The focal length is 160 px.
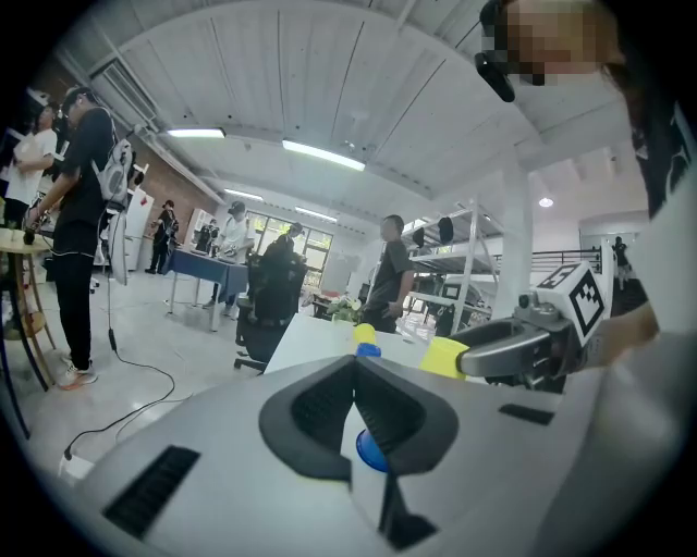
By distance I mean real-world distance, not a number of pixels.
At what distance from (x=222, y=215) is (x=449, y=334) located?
245.60 inches

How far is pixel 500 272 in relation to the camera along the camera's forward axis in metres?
1.237

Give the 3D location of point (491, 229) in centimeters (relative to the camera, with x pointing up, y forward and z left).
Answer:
(52.2, 140.3, -149.7)

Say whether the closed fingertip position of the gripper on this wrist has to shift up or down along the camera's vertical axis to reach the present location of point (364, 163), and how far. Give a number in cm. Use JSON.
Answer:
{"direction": "up", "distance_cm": 161.2}

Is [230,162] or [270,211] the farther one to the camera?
[270,211]

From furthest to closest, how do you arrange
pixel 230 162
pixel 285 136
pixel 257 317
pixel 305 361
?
1. pixel 230 162
2. pixel 285 136
3. pixel 257 317
4. pixel 305 361

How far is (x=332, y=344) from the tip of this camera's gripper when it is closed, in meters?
0.390

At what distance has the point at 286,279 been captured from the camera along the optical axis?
1340 mm

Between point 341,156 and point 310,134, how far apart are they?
688mm

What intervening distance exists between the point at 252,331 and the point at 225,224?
1883 mm

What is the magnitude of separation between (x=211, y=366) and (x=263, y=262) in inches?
38.67

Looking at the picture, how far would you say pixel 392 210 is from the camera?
3807 mm

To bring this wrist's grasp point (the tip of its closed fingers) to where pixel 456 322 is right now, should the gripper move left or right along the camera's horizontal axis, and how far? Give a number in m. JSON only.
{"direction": "right", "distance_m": 0.822}

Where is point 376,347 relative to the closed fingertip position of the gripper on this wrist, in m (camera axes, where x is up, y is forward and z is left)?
(-0.087, 0.203, -0.042)

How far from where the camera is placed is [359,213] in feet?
14.036

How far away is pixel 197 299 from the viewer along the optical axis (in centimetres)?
211.1

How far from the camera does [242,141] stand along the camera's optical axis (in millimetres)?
2136

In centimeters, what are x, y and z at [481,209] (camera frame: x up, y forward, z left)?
(63.3, 121.9, -120.5)

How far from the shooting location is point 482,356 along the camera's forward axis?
116mm

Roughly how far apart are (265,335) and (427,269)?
224.2 cm

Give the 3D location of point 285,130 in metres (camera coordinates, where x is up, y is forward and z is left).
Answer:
(2.231, 1.883, 0.980)

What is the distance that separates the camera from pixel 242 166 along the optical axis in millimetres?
2956

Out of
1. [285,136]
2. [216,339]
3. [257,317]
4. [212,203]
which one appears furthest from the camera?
[212,203]

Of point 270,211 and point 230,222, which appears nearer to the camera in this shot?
point 230,222

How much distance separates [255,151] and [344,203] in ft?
7.854

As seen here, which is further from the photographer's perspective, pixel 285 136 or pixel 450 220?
pixel 285 136

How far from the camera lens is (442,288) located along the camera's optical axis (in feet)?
5.160
